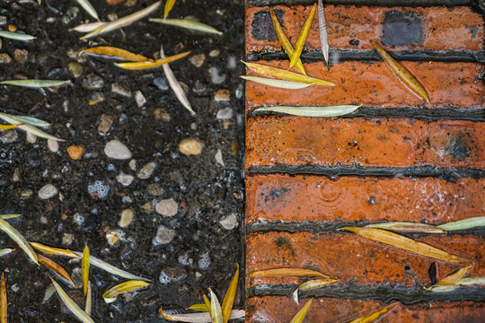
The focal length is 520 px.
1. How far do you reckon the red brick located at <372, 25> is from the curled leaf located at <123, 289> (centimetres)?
33.0
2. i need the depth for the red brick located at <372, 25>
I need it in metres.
0.439
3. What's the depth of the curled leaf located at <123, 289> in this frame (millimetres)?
494
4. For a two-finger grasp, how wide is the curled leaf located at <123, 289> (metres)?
0.008
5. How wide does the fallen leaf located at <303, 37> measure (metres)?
0.007
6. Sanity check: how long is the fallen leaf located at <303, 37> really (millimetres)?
58
